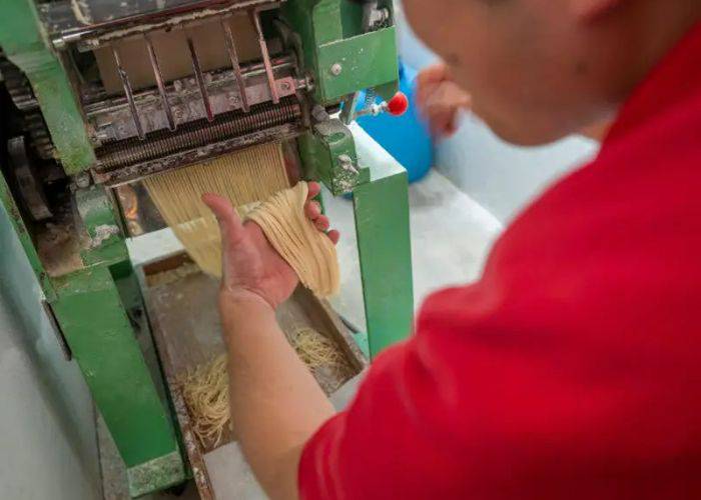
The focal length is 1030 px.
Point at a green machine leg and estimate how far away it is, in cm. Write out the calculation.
Position in the image: (117, 348)
Endpoints: (78, 192), (153, 489)
Size in pixels = sqrt((153 - 78)^2 + (489 - 192)^2) = 306 px
Physical size ≈ 60.6 cm
Distance from the camera = focal length * physical size / size in pixels = 1030 * 60.6 / 306 = 204.0 cm
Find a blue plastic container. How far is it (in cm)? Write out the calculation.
Position in the image: (403, 131)
Endpoints: (400, 62), (417, 180)
Size in pixels = sqrt((417 - 400)^2 + (180 - 62)^2) = 119 px
Physical size ≈ 38.6 cm
Distance from the camera = focal length * physical size / size in pixels = 1030 * 38.6 / 119 = 334.1 cm
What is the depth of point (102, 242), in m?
1.879
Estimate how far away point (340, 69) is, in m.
1.876
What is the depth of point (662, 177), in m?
1.136
